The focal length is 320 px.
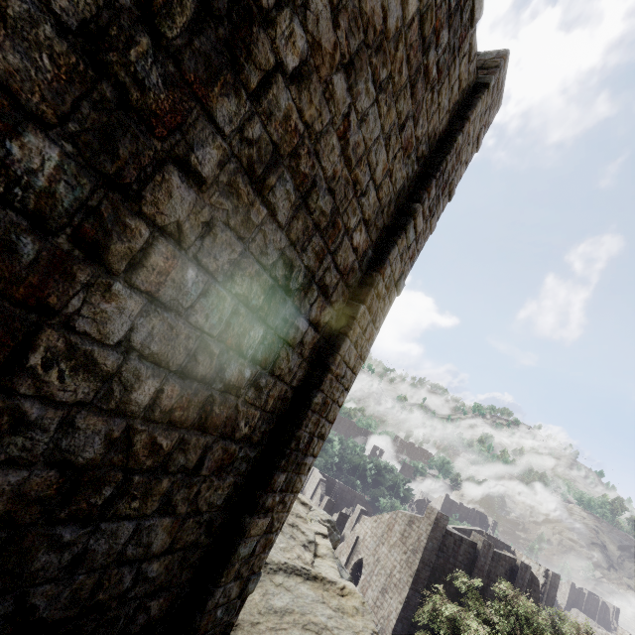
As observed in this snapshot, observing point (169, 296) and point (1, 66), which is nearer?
point (1, 66)

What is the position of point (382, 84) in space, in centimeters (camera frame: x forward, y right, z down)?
(429, 88, -314)

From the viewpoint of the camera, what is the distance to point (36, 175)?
5.94ft

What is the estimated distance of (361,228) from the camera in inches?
203

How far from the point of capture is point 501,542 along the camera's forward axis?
1496 inches

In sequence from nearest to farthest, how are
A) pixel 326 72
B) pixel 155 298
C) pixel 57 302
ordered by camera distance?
pixel 57 302, pixel 155 298, pixel 326 72

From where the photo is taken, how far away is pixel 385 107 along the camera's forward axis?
4527mm

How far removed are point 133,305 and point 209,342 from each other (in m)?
0.92

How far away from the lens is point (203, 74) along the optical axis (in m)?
2.39

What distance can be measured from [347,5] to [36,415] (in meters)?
4.69

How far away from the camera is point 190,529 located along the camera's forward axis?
3.94m

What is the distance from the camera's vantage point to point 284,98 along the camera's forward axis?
10.1 feet

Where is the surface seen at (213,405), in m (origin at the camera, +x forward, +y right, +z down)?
(3.60, -1.18, 1.00)

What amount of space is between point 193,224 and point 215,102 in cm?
97

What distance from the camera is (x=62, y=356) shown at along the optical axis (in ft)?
7.23

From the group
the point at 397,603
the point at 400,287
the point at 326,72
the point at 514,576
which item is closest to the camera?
the point at 326,72

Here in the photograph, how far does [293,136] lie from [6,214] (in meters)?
2.51

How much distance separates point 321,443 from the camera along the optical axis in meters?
5.84

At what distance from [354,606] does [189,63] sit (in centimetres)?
994

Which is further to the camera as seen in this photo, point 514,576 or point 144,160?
point 514,576

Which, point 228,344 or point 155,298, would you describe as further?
point 228,344

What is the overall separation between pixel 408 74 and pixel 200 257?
431 cm

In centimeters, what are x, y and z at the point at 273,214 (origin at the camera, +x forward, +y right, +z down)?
(344, -48, -111)
